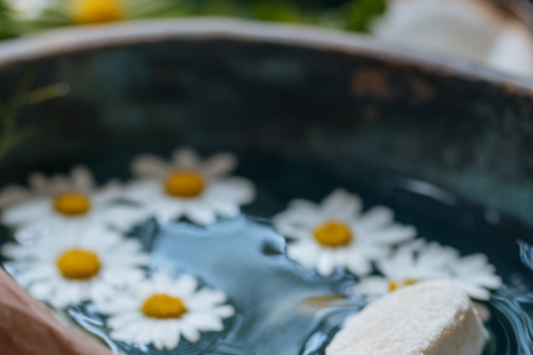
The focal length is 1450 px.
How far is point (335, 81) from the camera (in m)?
0.48
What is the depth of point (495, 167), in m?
0.46
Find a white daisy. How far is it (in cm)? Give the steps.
Position in the image: (431, 269)
Edge pixels: (354, 285), (493, 269)
Apparent span = √((493 − 354)² + (285 − 269)²) = 140 px
Actual span ≈ 4.4 cm
Distance from the camera = focal length × actual span ÷ apparent span = 1450 × 4.4 ÷ 140 = 45.6 cm
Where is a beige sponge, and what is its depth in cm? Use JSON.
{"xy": [406, 349], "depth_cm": 40.2}
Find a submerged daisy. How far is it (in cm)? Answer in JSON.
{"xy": [64, 203], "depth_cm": 48.2}
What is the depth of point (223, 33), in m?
0.49
